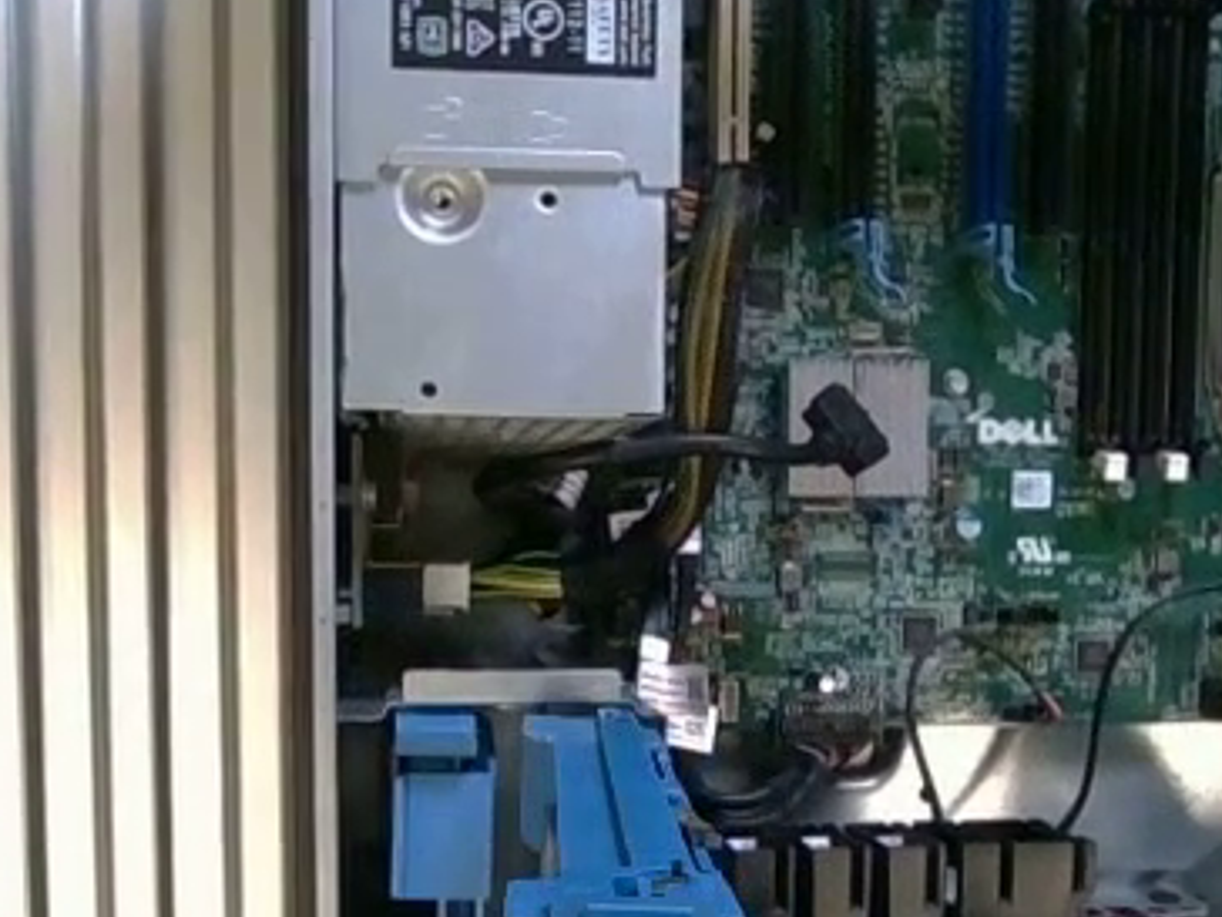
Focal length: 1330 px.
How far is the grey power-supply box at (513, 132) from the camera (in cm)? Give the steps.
Real size ~ 6.5 cm
Edges: (337, 132), (679, 132)
Apparent size = 679 - 337 = 342 px
Depth = focal length * real size / apparent size = 1330 * 6.5 / 342 = 25.3 cm
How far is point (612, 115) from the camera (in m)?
0.252
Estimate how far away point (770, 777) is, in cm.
42.0
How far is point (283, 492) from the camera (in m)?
0.418
